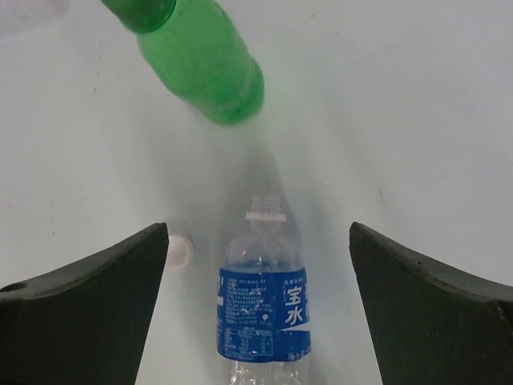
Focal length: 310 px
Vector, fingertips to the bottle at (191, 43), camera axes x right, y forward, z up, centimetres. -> (-3.5, 1.6, 9.7)
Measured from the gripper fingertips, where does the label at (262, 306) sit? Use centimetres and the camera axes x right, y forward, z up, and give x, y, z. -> (0.3, 7.0, -6.2)
